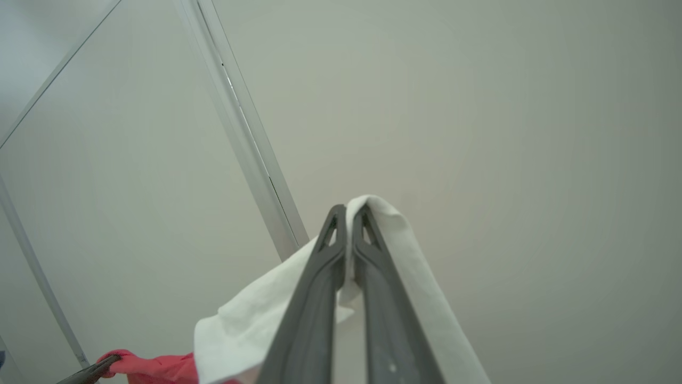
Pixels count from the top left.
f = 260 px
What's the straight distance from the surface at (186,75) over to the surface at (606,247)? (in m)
Estimated: 0.74m.
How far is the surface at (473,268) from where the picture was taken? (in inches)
I'd estimate 16in.
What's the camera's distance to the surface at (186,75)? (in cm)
Close to 51cm.
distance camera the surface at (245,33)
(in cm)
The depth is 46cm.
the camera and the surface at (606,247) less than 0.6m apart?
Yes.
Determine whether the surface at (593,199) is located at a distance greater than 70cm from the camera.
No.
